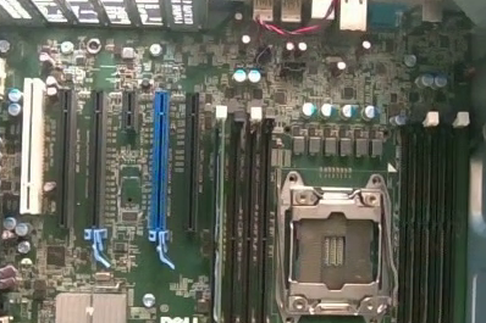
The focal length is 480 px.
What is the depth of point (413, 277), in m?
0.323
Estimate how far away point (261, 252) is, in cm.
32.0
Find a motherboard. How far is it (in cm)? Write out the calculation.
Position in the image: (187, 267)
Opposite edges: (4, 228), (464, 228)
Size in the image = 464 - 4 = 460 px
Real size ~ 30.7 cm
Depth = focal length * real size / size in the image = 480 * 30.7 / 460 = 32.0 cm
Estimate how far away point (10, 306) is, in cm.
31.7
